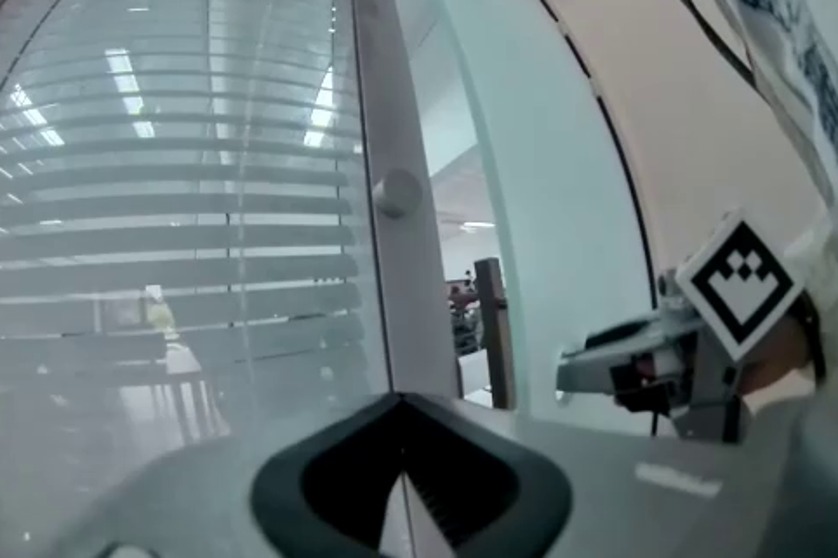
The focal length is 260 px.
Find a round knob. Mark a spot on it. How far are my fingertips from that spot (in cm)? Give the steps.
Where the fingertips would meet: pixel (406, 385), depth ≈ 11.0 cm
Round knob: pixel (395, 193), depth ≈ 15.2 cm
Forward = object depth - fingertip depth = 15.2 - 11.0 = 4.2 cm
Right of the fingertips ≈ -0.4 cm
Down from the fingertips ≈ -9.6 cm
Straight-line distance = √(forward² + right² + down²) = √(4.2² + (-0.4)² + (-9.6)²) = 10.5 cm
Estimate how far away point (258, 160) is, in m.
0.133
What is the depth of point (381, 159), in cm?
15.8
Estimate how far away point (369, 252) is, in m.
0.149
